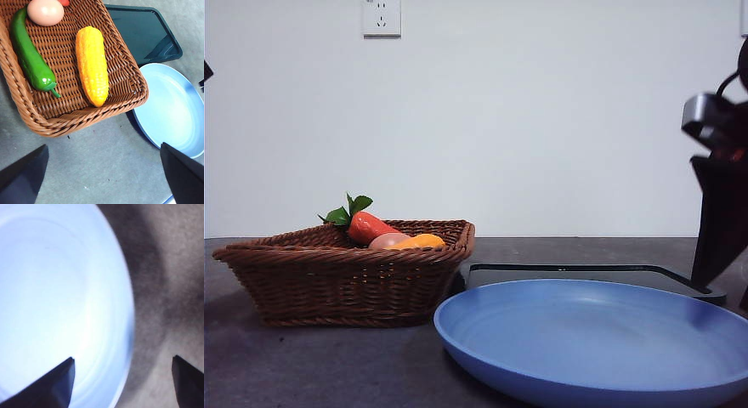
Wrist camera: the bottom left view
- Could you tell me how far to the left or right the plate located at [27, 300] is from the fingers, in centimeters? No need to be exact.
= left: 8
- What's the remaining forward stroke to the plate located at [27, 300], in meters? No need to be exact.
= 0.08
